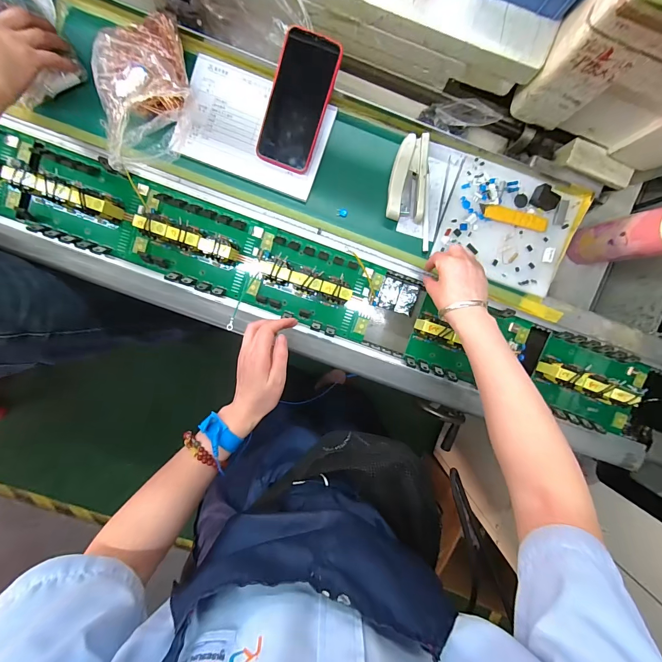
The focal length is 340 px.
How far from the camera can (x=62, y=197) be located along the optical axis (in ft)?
1.499

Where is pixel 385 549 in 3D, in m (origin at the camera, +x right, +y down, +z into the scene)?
(0.048, 0.195, 0.300)

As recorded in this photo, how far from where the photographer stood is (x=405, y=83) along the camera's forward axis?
55.3cm

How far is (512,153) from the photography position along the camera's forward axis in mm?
594

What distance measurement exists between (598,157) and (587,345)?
303 millimetres

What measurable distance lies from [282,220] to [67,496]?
156.3 centimetres

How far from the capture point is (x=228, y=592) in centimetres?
25.1

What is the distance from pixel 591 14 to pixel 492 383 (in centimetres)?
41.9

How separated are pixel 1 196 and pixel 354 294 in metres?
0.539

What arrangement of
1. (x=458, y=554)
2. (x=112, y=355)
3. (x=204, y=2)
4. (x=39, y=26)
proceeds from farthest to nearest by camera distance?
(x=112, y=355)
(x=458, y=554)
(x=204, y=2)
(x=39, y=26)

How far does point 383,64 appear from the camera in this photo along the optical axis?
1.740ft

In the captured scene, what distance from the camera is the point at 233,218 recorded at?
1.676ft

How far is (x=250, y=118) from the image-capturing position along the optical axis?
0.484 meters

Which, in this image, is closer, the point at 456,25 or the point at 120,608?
the point at 120,608

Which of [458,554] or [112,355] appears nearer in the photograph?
[458,554]

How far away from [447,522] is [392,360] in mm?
829

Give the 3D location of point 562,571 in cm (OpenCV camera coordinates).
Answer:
(17.0, 17.7, 24.7)

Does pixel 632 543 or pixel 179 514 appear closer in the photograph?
pixel 179 514

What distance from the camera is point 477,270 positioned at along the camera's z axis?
42.5cm

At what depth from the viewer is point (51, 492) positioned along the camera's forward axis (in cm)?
132.9

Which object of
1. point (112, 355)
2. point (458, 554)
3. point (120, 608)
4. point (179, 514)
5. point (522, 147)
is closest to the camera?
point (120, 608)

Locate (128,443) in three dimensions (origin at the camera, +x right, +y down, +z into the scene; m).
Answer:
(-0.923, 0.513, 1.529)

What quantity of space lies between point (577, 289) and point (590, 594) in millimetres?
578
